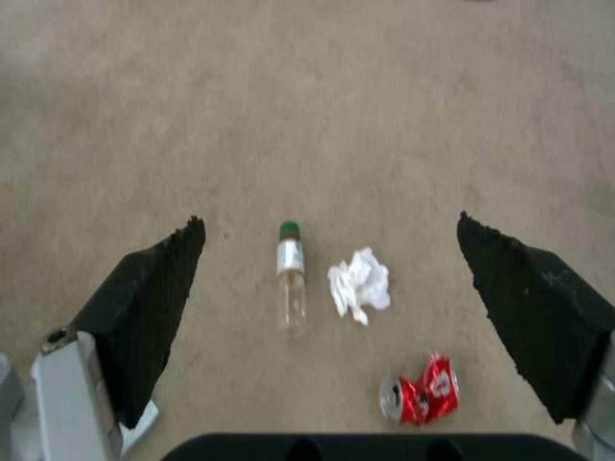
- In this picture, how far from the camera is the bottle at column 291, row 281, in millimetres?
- The bottle at column 291, row 281 sits about 562 mm away.
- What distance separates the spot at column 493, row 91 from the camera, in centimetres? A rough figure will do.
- Roughly 86 cm.
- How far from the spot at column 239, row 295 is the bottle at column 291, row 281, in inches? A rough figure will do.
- Straight line: 4 in.
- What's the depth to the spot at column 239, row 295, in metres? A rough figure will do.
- Estimated at 0.59 m.
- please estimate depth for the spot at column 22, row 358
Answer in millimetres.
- 540 mm.
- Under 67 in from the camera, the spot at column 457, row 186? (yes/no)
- Yes
